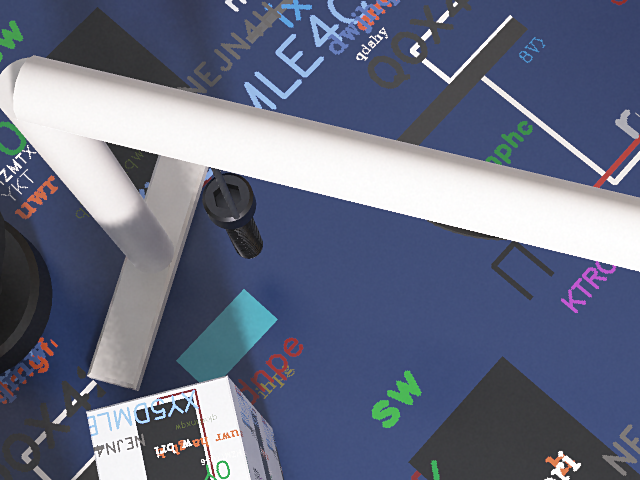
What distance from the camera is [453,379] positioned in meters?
0.684

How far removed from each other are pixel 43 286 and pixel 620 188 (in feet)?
1.133

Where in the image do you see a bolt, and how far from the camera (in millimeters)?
[224,218], 568 millimeters

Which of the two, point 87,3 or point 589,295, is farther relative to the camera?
point 87,3

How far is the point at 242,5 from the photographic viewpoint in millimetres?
756

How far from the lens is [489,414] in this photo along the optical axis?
67.7 centimetres

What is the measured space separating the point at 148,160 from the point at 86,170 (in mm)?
206

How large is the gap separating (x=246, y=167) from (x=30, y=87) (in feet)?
0.290

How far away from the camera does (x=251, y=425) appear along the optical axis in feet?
1.814

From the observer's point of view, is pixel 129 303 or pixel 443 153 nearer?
pixel 443 153

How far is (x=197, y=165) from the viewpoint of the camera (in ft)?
2.350

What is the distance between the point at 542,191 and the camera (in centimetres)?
42.8

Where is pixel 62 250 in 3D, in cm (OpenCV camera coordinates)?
(-15.6, 0.6, 71.9)

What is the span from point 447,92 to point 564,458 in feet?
0.757

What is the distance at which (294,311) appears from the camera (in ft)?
2.298

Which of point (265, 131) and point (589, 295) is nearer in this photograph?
point (265, 131)

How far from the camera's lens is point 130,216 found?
602 millimetres

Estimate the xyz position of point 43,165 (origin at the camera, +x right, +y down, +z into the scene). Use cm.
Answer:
(-17.1, -4.6, 73.5)
